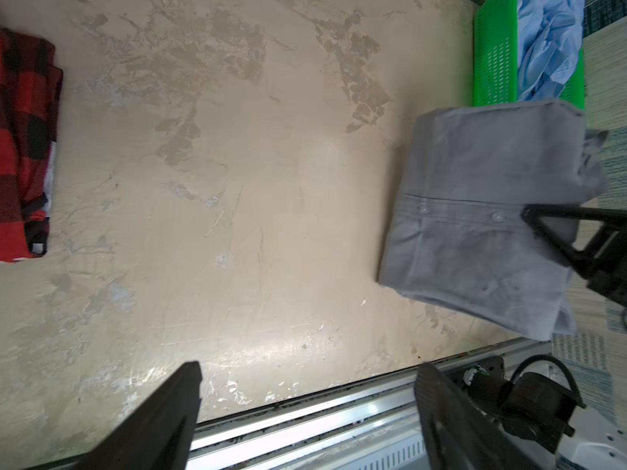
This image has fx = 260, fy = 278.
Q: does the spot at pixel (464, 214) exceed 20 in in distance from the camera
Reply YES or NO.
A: NO
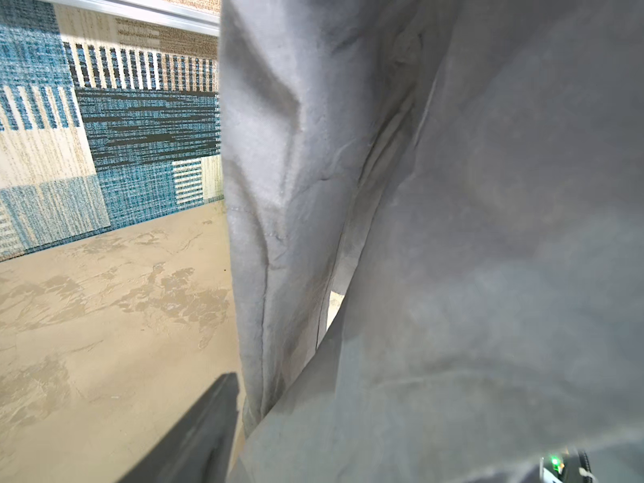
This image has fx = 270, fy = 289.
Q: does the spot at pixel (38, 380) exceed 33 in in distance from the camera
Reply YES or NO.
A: NO
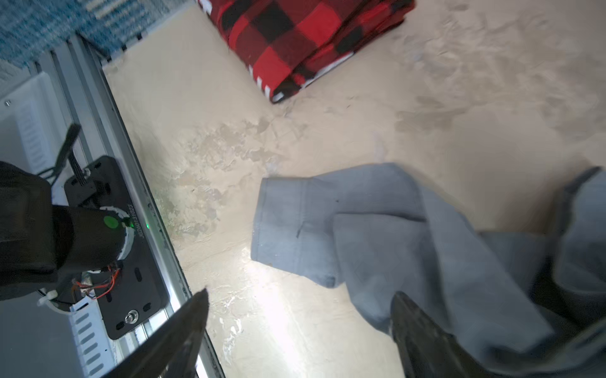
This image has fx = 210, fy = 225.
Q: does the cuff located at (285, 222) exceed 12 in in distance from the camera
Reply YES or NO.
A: NO
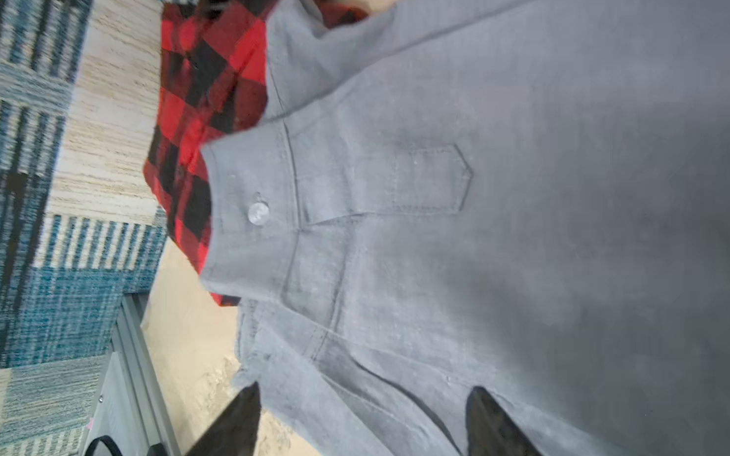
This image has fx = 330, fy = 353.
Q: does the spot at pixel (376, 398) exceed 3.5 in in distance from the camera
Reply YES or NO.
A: YES
